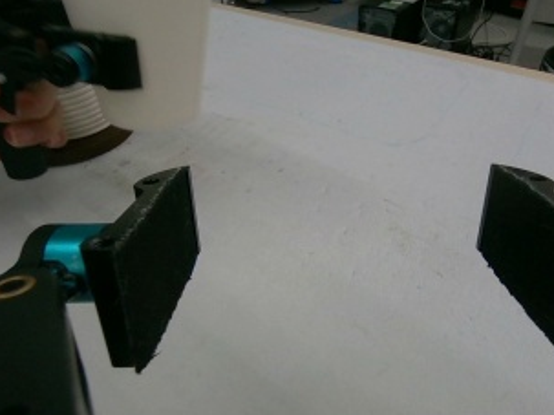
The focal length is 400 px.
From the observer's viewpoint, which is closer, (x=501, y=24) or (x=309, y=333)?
(x=309, y=333)

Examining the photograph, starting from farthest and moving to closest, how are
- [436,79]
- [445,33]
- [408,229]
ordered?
[445,33], [436,79], [408,229]

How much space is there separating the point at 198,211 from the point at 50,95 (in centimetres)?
11.1

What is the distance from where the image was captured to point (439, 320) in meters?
0.20

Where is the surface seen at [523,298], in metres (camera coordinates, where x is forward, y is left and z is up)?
(0.090, -0.059, -0.022)

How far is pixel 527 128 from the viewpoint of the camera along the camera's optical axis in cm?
33.1

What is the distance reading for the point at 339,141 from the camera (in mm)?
335

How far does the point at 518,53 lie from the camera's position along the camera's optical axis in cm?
158.7

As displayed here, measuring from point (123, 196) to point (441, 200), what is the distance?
0.23 meters

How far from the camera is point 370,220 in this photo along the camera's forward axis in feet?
0.86

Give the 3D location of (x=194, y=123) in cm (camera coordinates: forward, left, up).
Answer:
(37.3, 7.5, 7.7)

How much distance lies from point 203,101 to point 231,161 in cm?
11.3

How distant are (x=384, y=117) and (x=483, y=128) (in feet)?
0.28

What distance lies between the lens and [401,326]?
203mm

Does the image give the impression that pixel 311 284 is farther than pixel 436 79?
No

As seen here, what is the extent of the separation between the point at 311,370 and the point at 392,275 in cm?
7.4

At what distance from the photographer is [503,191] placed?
9.6 centimetres

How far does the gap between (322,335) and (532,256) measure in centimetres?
13.4

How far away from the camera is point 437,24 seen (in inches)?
61.99

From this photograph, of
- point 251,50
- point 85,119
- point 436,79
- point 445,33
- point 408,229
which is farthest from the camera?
point 445,33

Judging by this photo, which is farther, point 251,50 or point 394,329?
point 251,50

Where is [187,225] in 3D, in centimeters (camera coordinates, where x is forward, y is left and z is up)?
(10.9, 2.4, -0.5)

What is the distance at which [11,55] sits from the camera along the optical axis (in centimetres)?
17.6
